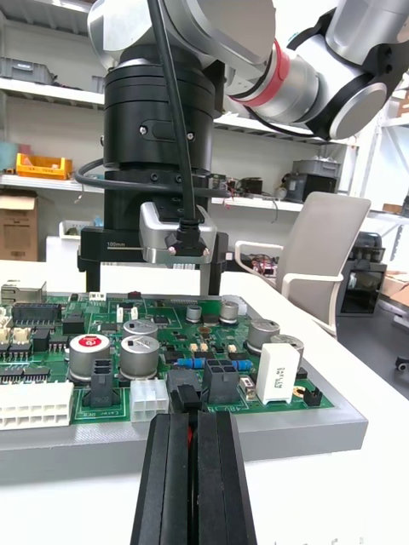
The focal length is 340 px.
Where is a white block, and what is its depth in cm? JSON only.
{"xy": [278, 370], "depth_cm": 15.6}
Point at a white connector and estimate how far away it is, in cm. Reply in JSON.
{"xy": [149, 398], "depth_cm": 13.9}
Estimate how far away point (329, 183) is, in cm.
278.7
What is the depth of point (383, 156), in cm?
305.8
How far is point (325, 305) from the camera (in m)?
1.286
